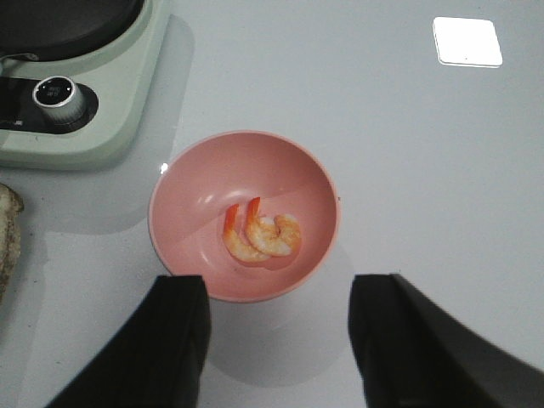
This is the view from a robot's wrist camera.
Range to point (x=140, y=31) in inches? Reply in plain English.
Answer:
The estimated depth of point (x=140, y=31) from the camera is 14.9 in.
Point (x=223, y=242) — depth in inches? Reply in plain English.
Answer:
From the look of it, point (x=223, y=242) is 13.4 in from the camera.
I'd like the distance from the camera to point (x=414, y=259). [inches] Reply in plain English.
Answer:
From the lens, point (x=414, y=259) is about 13.6 in away.
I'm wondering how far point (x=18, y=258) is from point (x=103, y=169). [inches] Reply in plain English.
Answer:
The segment joining point (x=103, y=169) and point (x=18, y=258) has a length of 3.9 in.
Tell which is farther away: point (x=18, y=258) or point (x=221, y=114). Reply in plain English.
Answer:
Comparing how far point (x=18, y=258) and point (x=221, y=114) are from the camera, the farther is point (x=221, y=114).
